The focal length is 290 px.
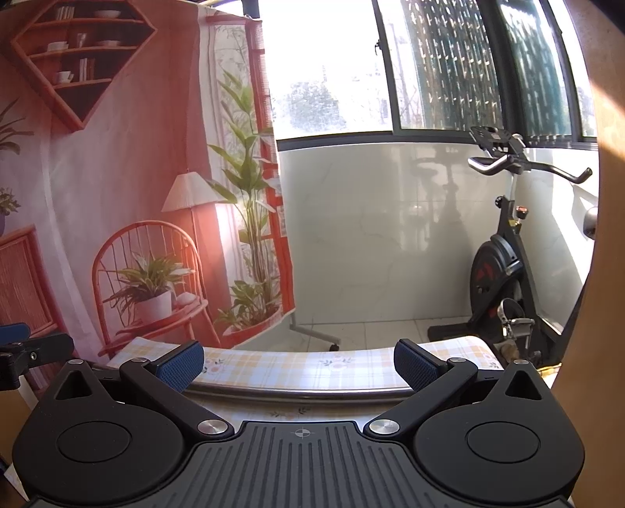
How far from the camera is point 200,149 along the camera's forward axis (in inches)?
37.17

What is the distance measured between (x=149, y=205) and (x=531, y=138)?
181.5 cm

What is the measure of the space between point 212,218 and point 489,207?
1373 millimetres

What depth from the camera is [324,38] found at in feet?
4.015

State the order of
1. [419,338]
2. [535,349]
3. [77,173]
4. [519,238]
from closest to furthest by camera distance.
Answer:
[77,173] < [535,349] < [519,238] < [419,338]

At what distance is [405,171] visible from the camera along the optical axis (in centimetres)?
133.5

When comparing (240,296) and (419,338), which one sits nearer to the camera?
(240,296)

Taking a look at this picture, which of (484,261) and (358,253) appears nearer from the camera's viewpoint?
(484,261)

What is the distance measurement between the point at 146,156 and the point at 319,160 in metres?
0.852

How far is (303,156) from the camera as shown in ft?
4.521

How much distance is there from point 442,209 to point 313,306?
880 millimetres

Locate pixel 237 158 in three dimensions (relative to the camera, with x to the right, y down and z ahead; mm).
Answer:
(-247, -462, 1085)

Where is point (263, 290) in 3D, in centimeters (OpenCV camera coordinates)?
(-15.9, 7.0, 129.7)

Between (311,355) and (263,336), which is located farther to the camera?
(263,336)

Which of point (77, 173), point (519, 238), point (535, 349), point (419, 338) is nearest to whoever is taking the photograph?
point (77, 173)

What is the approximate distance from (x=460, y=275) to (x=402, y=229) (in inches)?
16.90

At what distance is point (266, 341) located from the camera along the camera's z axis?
4.461 ft

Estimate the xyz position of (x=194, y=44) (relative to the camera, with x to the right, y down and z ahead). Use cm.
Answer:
(-39.8, -87.3, 79.8)

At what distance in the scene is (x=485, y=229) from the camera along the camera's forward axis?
4.398 feet

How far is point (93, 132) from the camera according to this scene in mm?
627

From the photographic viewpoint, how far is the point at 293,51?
4.179 ft

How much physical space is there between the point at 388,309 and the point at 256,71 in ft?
4.587

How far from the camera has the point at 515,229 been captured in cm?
89.7
